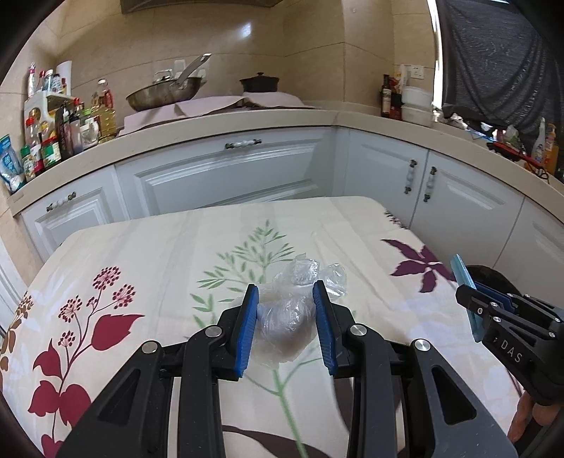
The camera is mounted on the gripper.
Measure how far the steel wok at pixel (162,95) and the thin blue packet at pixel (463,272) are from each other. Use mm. 882
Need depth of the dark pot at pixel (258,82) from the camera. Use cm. 76.8
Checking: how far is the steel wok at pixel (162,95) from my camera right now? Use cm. 54.4
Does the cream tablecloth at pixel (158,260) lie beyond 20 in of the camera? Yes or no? No
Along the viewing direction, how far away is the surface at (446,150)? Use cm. 45.0
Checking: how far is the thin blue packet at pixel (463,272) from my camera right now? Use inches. 5.8
